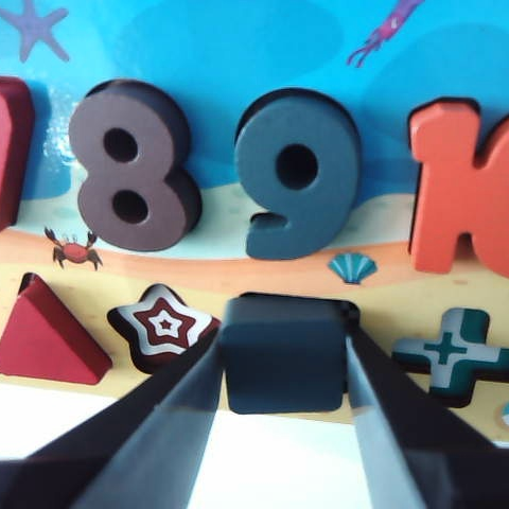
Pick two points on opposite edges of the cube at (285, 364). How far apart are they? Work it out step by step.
Physical size ≈ 3.0 cm
Endpoints: (281, 413), (291, 296)
Size in the image = √((291 - 281)² + (413 - 296)²) = 117 px
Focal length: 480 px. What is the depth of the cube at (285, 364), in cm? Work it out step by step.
Distance from the camera = focal length · physical size / size in the image = 480 · 3.0 / 117 = 12.3 cm
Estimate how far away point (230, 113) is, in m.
0.11
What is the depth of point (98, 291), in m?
0.14
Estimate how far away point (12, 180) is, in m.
0.12
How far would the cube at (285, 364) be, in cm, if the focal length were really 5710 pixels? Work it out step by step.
Distance from the camera = focal length · physical size / size in the image = 5710 · 3.0 / 117 = 146.4 cm
